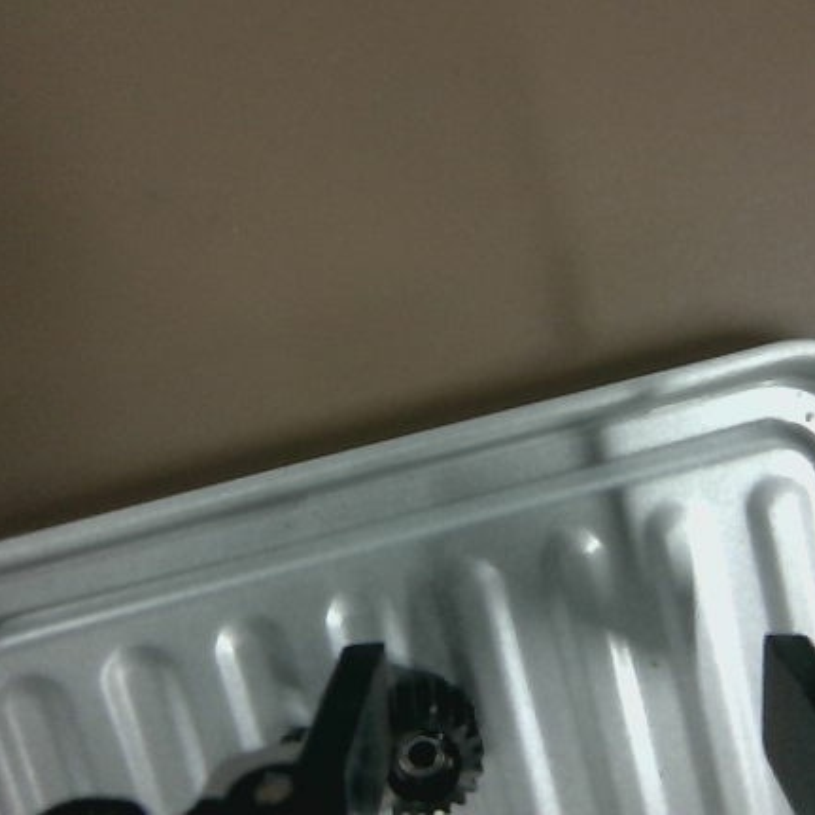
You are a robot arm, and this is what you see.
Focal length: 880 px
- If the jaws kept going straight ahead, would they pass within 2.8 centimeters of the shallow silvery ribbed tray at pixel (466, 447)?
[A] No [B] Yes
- A
